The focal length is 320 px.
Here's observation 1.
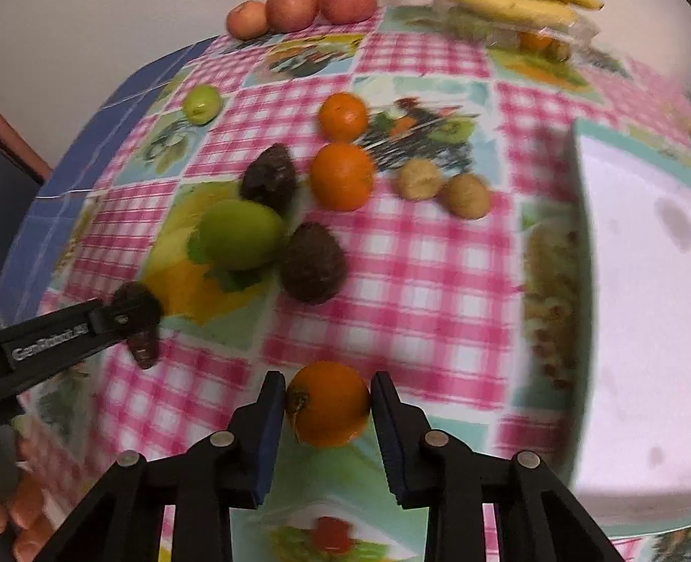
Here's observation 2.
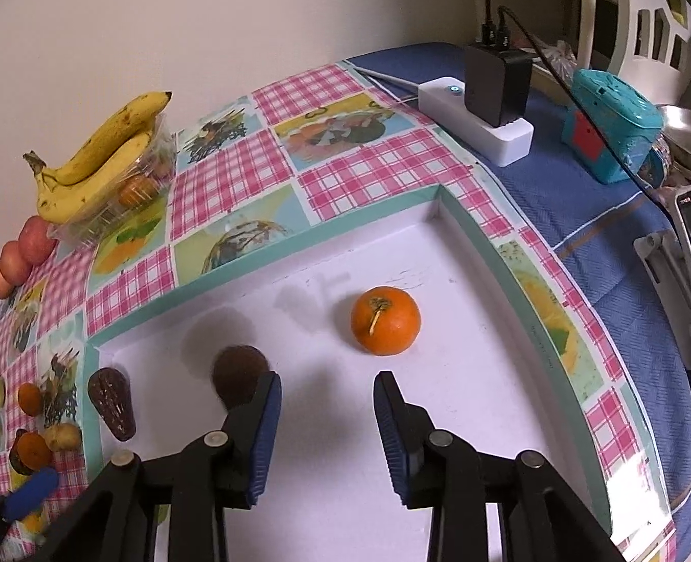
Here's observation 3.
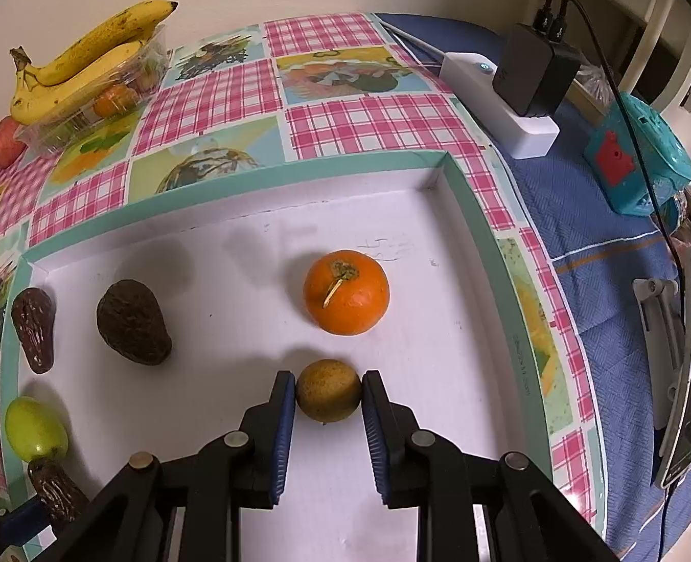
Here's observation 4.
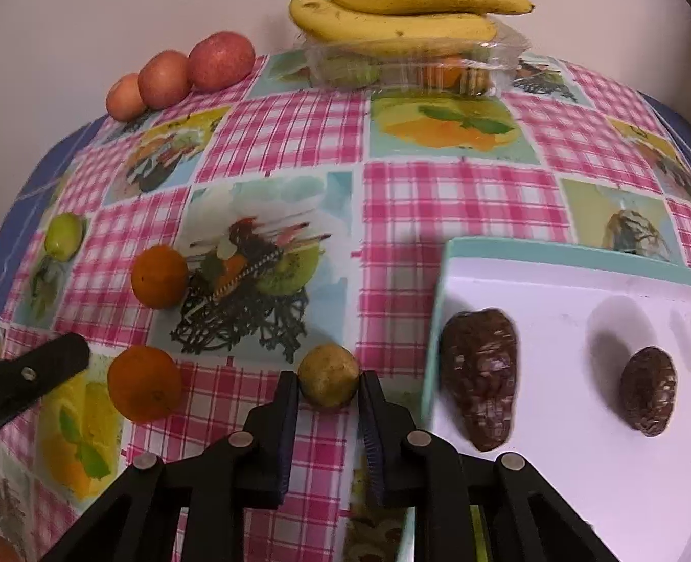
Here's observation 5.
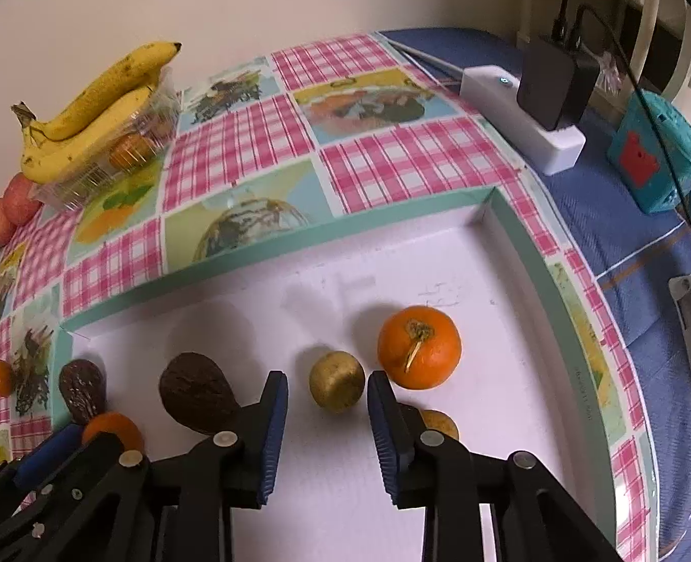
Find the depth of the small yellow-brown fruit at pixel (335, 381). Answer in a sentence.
I'd say 12.5 centimeters.
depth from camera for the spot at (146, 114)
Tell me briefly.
Somewhere near 21.9 centimeters.
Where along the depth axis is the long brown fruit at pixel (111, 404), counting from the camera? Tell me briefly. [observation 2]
Approximately 16.2 centimeters.
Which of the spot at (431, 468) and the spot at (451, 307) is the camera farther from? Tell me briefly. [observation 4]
The spot at (451, 307).
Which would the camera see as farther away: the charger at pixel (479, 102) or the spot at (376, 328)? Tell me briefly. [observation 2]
the charger at pixel (479, 102)
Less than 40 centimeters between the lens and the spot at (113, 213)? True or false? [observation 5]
True.
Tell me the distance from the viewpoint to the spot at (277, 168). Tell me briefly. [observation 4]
Approximately 19.8 centimeters.
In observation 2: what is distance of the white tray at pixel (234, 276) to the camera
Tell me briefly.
Approximately 19.8 centimeters.
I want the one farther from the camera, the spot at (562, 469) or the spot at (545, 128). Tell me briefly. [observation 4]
Looks like the spot at (545, 128).
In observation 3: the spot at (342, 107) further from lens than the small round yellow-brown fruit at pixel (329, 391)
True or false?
True.
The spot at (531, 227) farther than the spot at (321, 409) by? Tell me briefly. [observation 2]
Around 3.3 centimeters deeper.
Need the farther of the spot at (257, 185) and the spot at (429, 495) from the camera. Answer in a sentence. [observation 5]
The spot at (257, 185) is deeper.
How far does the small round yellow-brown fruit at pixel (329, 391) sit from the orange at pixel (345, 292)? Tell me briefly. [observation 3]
About 3.8 centimeters.
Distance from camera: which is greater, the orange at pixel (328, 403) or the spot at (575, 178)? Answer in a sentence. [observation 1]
My answer is the spot at (575, 178).
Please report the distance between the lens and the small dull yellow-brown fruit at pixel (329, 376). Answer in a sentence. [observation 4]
The small dull yellow-brown fruit at pixel (329, 376) sits about 11.1 centimeters away.
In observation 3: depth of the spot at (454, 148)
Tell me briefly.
19.0 centimeters, roughly.
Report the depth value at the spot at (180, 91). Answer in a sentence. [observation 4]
The depth is 29.1 centimeters.
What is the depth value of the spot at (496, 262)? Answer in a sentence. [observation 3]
That's 13.5 centimeters.
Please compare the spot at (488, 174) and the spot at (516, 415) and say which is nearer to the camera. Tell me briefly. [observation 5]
Closer: the spot at (516, 415)
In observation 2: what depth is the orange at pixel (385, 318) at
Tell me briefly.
Depth: 15.0 centimeters.
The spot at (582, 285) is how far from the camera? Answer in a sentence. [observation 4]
That's 13.2 centimeters.
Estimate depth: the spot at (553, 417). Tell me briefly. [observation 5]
Roughly 12.3 centimeters from the viewpoint.
